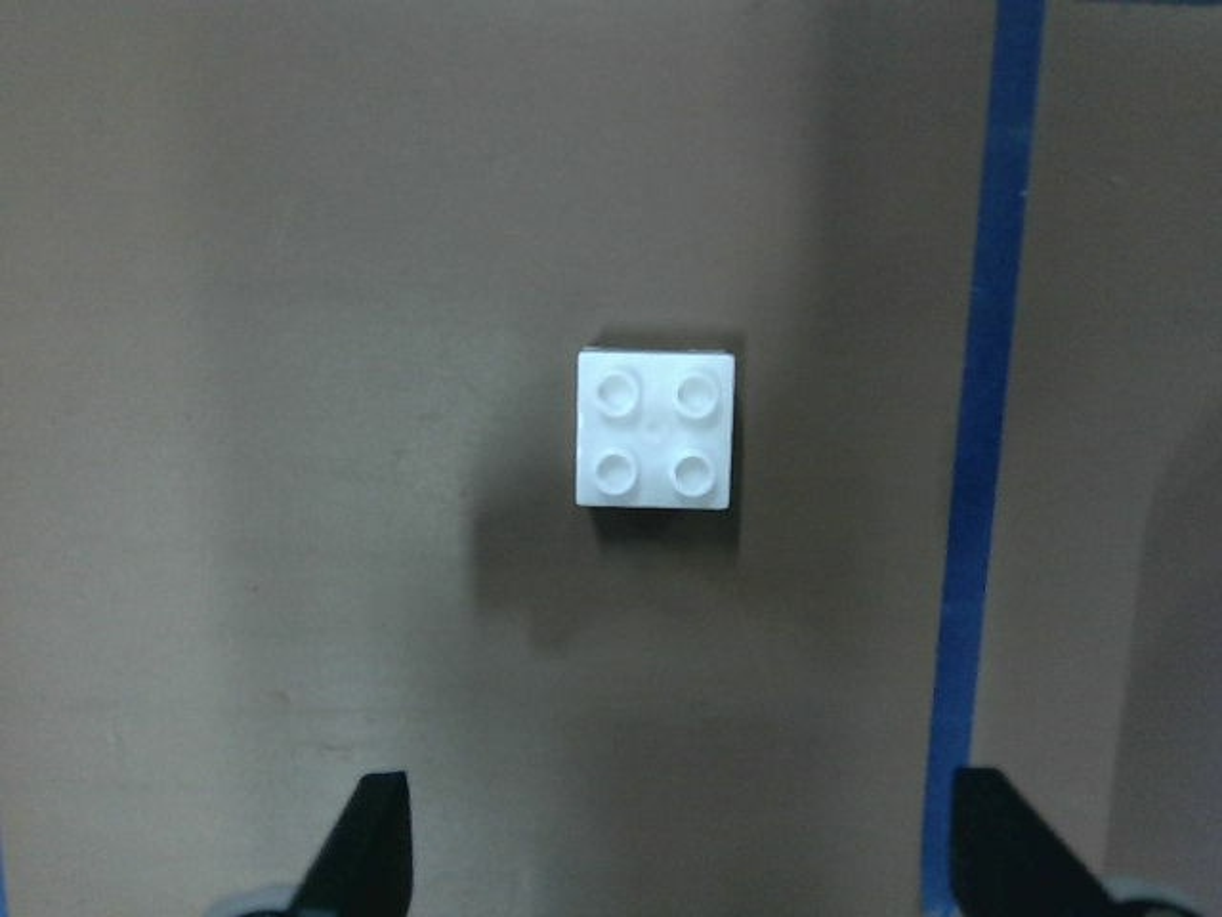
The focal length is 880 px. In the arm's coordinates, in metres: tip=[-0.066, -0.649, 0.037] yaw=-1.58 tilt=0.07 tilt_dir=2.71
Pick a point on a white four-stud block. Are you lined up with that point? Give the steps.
White four-stud block: pixel (655, 409)
Going straight down, the gripper lands at: (676, 689)
Gap right in the image ≈ -0.005 m
Gap up in the image ≈ 0.064 m
Image right, in the arm's axes = (cos(yaw), sin(yaw)) = (cos(-1.58), sin(-1.58)) = (-0.009, -1.000)
Image up, in the arm's axes = (-sin(yaw), cos(yaw)) = (1.000, -0.009)
Move = gap right × image right + gap up × image up = -0.005 × (-0.009, -1.000) + 0.064 × (1.000, -0.009) = (0.064, 0.004) m
Target = tip + move = (-0.066, -0.649) + (0.064, 0.004) = (-0.002, -0.645) m
Length of the move = √(0.064² + 0.004²) = 0.064 m
Lined up (within 0.02 m)? 0.064 ≥ 0.02, so no
